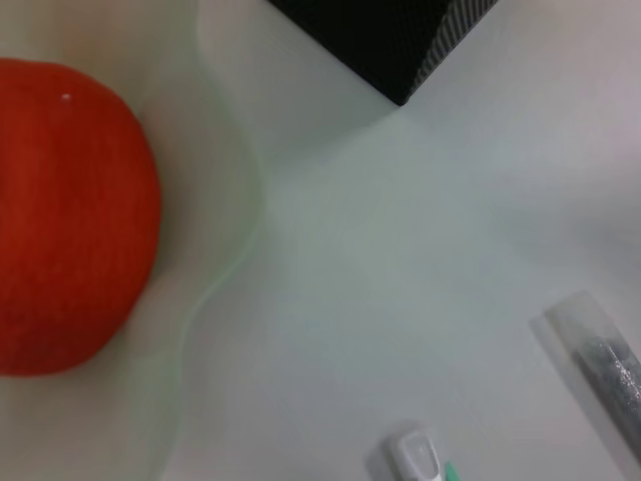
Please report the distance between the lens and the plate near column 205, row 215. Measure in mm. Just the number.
189
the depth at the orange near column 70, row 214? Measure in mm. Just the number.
145
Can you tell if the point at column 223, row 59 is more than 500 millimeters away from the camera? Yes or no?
No
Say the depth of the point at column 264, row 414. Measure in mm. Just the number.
192
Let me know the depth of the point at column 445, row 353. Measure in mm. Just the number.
199
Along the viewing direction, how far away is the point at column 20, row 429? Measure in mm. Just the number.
184
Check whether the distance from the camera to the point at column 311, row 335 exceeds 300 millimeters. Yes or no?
No
